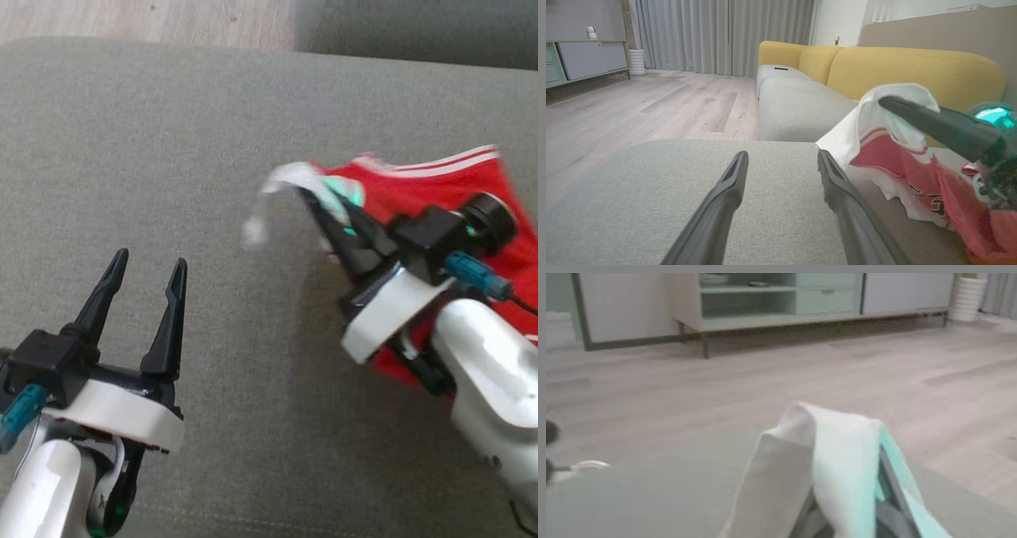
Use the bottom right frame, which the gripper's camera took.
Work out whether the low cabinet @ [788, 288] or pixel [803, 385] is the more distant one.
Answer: the low cabinet @ [788, 288]
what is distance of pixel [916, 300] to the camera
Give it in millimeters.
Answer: 2638 mm
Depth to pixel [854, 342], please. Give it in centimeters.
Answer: 243.6 cm
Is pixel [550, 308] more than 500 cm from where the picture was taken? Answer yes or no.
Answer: no
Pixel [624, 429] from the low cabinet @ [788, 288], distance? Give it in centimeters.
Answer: 117.3 cm
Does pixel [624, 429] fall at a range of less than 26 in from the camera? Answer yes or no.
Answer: no
